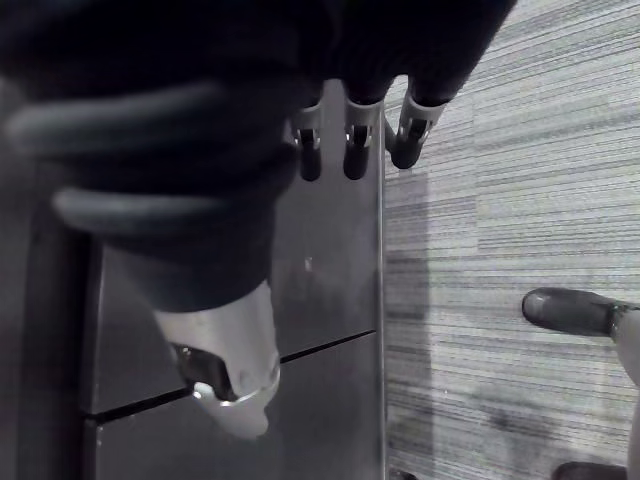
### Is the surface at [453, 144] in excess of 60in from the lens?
no

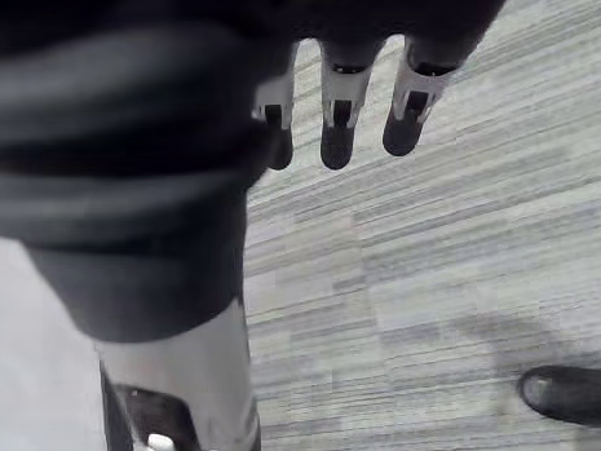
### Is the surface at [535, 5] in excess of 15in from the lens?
yes

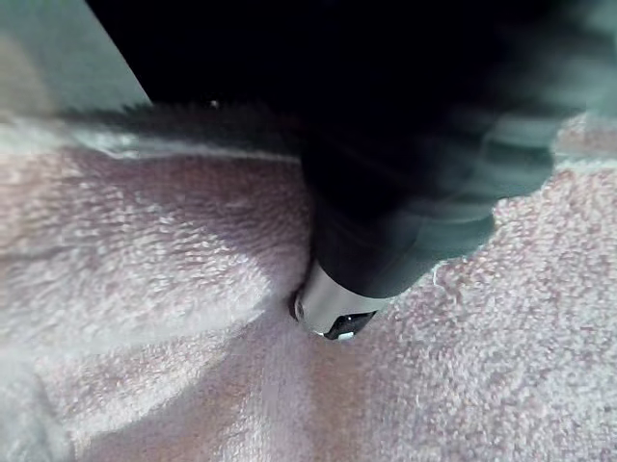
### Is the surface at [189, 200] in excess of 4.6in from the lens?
no

